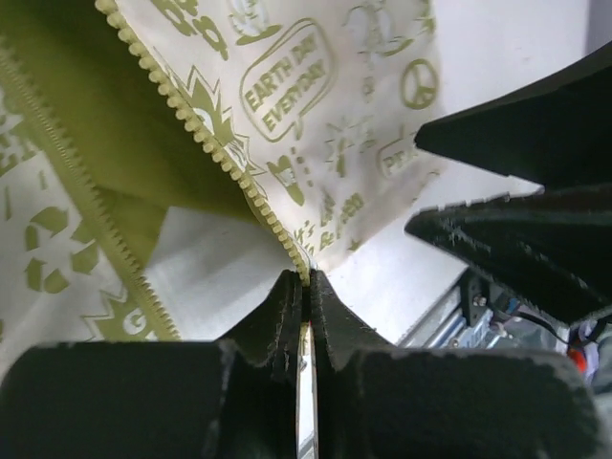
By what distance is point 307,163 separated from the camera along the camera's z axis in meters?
0.196

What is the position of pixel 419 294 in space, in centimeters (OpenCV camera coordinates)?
(9.9, 5.3, 32.7)

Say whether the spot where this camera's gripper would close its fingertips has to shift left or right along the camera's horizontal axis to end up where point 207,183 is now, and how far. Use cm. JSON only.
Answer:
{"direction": "left", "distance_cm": 4.4}

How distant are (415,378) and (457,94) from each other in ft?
1.058

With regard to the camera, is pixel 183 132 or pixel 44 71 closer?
pixel 44 71

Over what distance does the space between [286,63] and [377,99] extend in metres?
0.068

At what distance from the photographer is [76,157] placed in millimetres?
127

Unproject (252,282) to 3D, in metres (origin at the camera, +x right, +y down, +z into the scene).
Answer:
(-0.029, 0.026, 0.201)

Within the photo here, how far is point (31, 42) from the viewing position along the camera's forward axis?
4.39 inches

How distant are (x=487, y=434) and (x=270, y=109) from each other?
0.166 m

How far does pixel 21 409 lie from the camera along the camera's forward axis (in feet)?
0.099

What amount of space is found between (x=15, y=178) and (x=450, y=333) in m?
0.385

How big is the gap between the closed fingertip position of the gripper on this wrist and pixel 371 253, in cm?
12.7

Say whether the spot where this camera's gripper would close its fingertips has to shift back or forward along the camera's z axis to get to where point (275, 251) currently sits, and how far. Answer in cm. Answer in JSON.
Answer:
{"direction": "forward", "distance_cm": 5.8}

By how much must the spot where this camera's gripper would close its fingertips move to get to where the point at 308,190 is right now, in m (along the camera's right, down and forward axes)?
(0.001, -0.041, 0.051)

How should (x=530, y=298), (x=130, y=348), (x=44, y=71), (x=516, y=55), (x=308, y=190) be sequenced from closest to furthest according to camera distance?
(x=130, y=348), (x=44, y=71), (x=530, y=298), (x=308, y=190), (x=516, y=55)

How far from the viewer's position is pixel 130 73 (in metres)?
0.134

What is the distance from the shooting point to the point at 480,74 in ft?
1.068

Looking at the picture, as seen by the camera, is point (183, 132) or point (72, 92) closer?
point (72, 92)

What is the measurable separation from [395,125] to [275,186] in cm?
10.1

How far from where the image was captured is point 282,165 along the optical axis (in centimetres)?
18.4

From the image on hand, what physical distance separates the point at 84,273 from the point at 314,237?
0.372 feet

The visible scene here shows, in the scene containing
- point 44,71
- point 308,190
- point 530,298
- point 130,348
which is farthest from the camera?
point 308,190

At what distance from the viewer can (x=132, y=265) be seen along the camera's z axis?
0.493 ft

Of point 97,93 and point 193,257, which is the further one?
point 193,257

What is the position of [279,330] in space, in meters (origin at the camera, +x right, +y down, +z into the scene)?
(-0.006, 0.022, 0.085)

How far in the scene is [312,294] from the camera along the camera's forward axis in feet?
0.374
